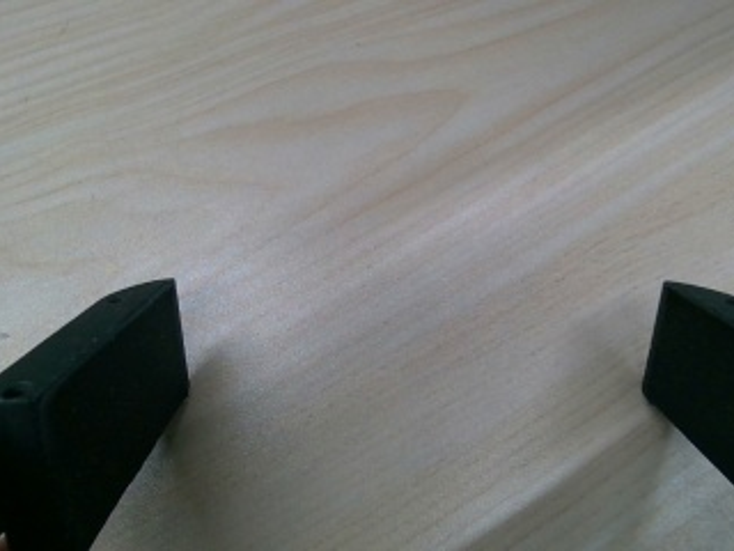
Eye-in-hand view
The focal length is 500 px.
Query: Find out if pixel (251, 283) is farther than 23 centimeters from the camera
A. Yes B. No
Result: B
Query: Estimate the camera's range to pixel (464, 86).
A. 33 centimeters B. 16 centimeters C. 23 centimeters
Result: B
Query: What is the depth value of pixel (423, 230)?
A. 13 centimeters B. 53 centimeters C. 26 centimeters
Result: A
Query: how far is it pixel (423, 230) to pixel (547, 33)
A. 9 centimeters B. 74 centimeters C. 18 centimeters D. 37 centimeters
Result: A
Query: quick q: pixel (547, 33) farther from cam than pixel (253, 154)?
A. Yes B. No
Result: A
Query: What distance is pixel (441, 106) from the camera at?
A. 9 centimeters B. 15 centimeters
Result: B
